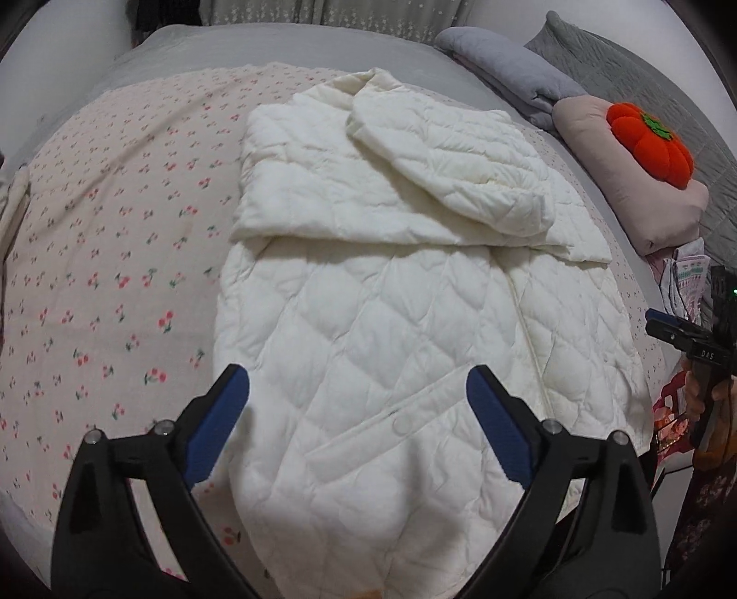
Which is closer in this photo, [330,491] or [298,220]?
[330,491]

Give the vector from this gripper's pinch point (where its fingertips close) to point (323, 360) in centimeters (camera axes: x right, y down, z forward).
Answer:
(-2.1, 0.8, 4.5)

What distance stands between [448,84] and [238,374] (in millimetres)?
873

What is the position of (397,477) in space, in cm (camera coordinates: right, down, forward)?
(2.4, 11.4, 14.7)

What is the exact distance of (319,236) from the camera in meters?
0.20

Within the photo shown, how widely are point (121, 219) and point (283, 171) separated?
0.16 metres

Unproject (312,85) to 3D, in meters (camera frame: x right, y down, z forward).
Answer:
(-0.076, -0.348, 0.382)

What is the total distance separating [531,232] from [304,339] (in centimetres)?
22.8

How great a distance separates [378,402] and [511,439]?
4.15 inches

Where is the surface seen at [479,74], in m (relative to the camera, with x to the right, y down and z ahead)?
(0.509, -0.912, 0.846)

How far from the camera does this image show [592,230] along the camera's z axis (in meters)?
0.29

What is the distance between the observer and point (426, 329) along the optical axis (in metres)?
0.19

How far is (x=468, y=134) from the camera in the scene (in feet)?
0.89

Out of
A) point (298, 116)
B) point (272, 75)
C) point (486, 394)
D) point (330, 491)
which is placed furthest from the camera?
point (272, 75)

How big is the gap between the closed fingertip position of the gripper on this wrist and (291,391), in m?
0.06

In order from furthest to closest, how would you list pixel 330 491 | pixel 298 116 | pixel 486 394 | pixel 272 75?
pixel 272 75
pixel 298 116
pixel 330 491
pixel 486 394

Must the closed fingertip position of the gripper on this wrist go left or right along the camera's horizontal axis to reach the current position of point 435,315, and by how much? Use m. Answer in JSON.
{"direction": "right", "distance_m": 0.055}

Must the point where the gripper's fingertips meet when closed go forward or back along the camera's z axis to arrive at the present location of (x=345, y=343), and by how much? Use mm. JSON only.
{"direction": "forward", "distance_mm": 54}

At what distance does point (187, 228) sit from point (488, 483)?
0.30 metres

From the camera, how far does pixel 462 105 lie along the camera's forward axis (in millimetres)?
525

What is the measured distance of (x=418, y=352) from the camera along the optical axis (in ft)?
0.62

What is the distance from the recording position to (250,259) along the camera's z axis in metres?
0.20

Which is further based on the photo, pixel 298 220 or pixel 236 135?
pixel 236 135

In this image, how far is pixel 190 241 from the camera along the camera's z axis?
0.19 meters

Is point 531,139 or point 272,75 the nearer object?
point 272,75

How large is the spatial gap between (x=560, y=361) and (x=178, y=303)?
0.31 metres

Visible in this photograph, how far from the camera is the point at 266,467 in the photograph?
0.439ft
